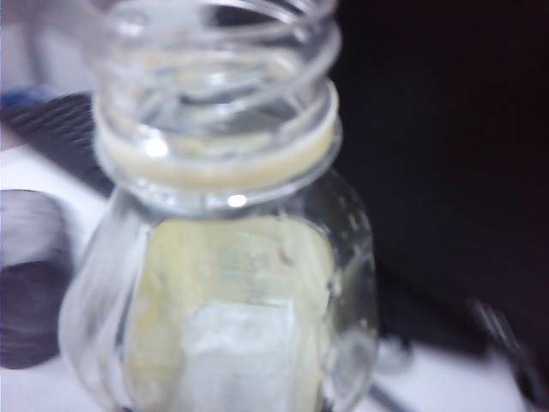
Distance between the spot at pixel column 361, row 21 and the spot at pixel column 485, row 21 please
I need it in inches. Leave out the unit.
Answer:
2.6
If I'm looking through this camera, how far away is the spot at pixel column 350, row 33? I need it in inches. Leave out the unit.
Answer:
9.3
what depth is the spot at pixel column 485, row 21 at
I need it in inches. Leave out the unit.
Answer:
7.6
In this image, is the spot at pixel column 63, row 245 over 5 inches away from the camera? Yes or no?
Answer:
Yes
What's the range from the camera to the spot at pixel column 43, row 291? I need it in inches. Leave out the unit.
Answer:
9.3
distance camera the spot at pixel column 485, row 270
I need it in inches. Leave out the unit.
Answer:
9.6
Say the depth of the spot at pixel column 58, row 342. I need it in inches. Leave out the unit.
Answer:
10.6
